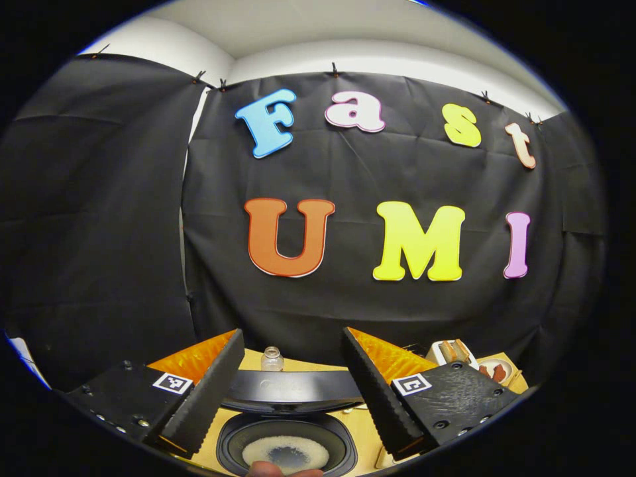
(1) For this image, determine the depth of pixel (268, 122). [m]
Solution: Approximately 0.683 m.
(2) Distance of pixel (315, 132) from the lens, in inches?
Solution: It's 26.8 in away.
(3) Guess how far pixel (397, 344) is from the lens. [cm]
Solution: Looks like 64.5 cm.
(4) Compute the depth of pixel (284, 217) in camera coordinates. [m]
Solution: Roughly 0.696 m.
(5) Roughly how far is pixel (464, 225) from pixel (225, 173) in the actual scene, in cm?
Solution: It comes to 90.7 cm.
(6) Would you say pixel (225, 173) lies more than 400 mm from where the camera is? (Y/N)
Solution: Y
